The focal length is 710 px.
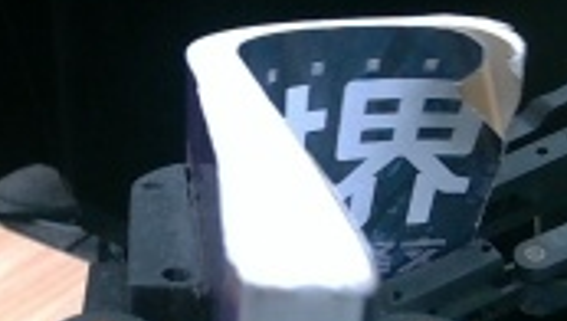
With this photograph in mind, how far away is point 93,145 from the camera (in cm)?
158.9

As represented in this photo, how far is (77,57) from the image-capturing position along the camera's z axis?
1520 millimetres

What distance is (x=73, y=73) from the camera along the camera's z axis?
1539 millimetres

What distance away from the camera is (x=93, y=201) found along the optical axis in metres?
1.65

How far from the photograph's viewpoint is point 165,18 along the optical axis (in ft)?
4.47

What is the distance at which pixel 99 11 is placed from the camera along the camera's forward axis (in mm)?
1443

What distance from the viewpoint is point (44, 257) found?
0.57 meters

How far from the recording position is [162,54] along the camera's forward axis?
140.1 cm

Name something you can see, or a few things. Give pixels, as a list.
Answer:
- magazine (408, 142)
